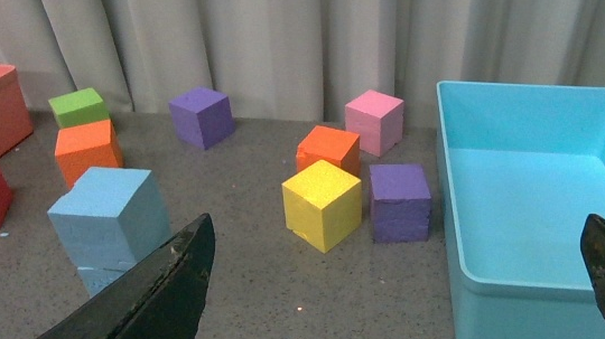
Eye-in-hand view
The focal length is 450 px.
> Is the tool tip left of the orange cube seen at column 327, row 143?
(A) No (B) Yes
(A) No
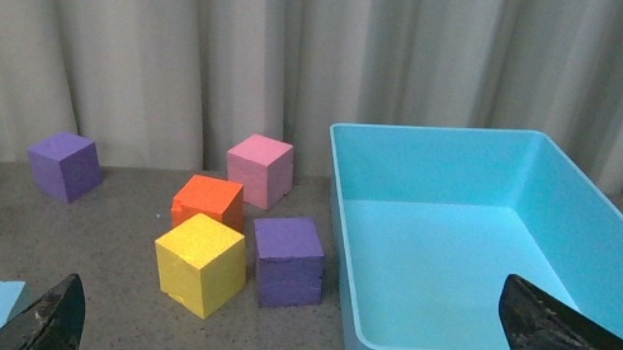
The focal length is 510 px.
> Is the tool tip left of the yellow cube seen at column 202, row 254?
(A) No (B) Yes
(A) No
